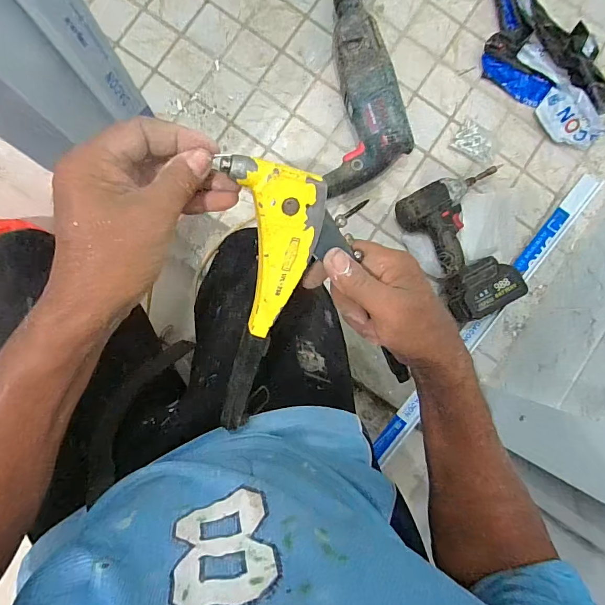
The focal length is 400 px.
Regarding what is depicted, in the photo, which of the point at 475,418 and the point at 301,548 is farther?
the point at 475,418

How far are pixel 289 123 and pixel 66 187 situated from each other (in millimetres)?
591

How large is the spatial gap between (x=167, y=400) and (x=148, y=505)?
0.509 feet

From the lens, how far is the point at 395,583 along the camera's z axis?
0.22m

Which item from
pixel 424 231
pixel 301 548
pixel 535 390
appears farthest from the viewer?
pixel 424 231

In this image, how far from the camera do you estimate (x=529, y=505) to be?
0.35 meters

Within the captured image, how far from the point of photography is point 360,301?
1.055 ft

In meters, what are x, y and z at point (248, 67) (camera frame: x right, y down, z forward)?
(-0.100, -0.433, 0.745)

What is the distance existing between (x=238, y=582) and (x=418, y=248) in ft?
2.07

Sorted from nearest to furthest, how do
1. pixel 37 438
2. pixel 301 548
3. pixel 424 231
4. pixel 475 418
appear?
pixel 301 548 < pixel 37 438 < pixel 475 418 < pixel 424 231

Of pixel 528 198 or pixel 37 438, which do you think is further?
pixel 528 198

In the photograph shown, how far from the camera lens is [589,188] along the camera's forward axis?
30.30 inches

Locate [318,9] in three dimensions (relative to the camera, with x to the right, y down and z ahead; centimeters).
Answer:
(3.0, -54.6, 75.5)

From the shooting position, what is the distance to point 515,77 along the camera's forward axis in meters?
0.77

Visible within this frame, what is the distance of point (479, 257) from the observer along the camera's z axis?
0.71 metres

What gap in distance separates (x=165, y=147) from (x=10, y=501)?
0.828 ft

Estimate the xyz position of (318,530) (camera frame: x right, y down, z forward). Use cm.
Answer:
(1.0, 14.0, 24.9)

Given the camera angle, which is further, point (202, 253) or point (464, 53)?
point (464, 53)

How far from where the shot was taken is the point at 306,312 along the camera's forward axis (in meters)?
0.50

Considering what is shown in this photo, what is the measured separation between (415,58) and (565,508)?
77.1cm

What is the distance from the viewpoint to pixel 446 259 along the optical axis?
0.71 metres

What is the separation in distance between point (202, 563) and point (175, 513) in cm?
5.9

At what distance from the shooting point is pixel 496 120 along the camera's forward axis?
2.528ft
